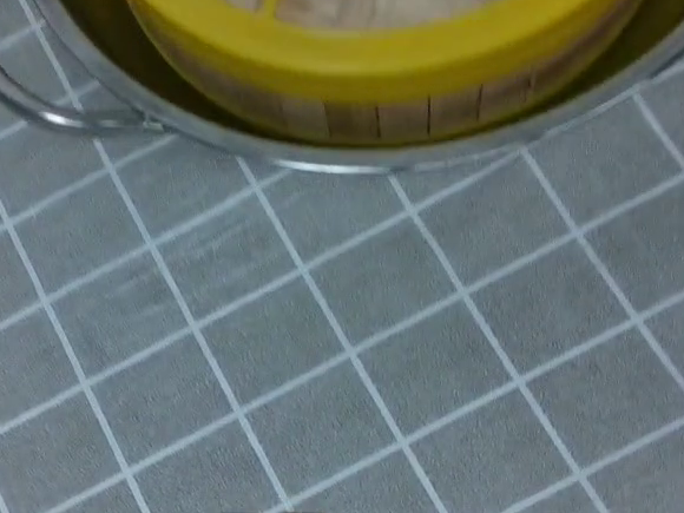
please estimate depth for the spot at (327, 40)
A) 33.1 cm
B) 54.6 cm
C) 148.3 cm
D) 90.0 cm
A) 33.1 cm
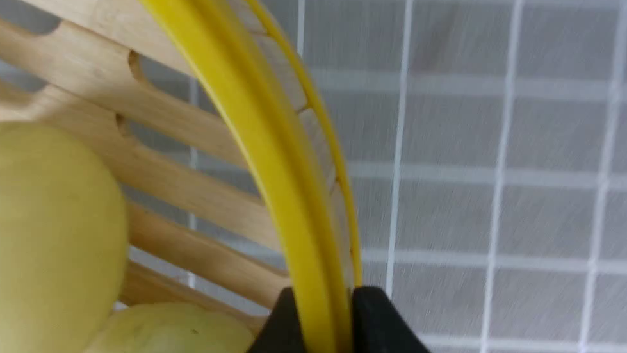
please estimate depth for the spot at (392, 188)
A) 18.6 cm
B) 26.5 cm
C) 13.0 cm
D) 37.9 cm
B) 26.5 cm
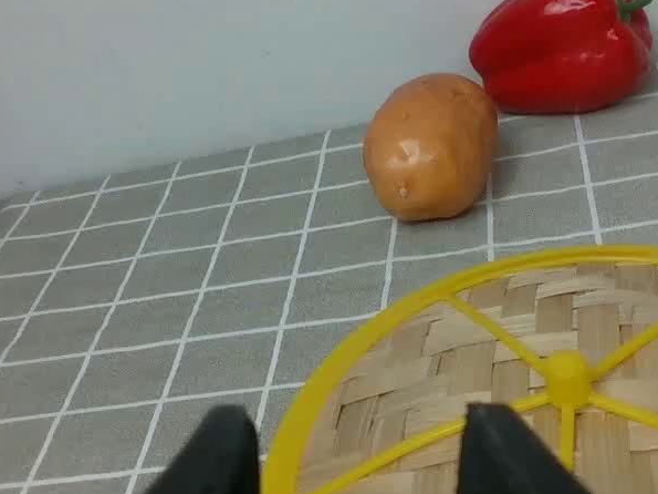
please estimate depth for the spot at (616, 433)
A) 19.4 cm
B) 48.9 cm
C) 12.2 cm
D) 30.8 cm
D) 30.8 cm
